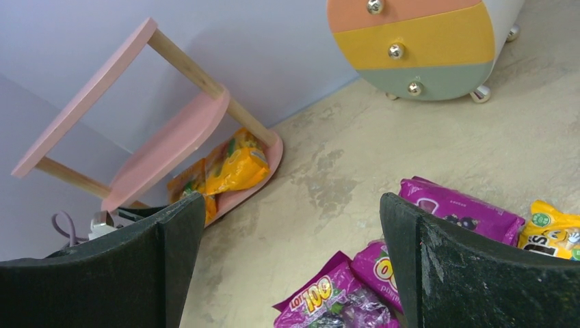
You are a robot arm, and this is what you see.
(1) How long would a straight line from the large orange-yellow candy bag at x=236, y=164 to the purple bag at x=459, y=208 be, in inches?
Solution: roughly 16.0 inches
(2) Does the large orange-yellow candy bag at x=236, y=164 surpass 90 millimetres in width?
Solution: yes
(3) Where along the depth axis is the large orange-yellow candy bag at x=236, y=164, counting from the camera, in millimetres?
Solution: roughly 589 millimetres
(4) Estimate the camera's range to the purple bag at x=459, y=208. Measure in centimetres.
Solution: roughly 30.3 centimetres
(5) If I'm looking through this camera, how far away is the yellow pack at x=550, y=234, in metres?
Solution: roughly 0.300 metres
